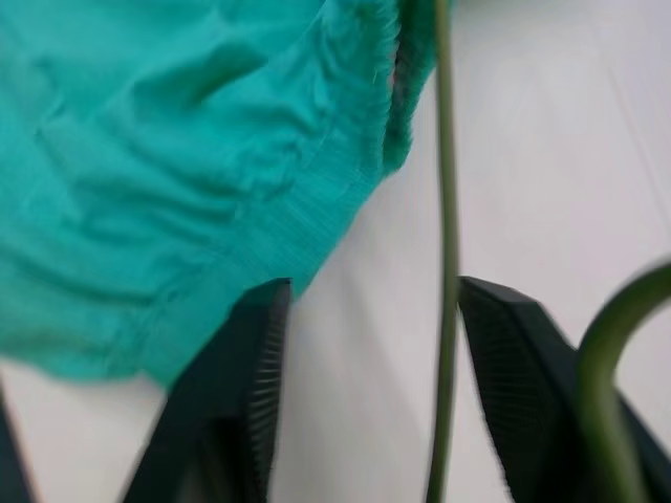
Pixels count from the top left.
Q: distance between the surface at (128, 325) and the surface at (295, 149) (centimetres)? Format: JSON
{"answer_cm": 7.4}

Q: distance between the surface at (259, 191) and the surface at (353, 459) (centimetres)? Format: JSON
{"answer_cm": 11.5}

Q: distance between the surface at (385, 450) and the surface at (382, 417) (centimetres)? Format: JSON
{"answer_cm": 1.3}

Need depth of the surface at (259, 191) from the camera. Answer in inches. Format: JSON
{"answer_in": 5.0}

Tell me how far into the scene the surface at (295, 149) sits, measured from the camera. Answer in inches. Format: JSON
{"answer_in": 5.1}

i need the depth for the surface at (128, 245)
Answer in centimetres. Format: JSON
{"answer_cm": 12.2}

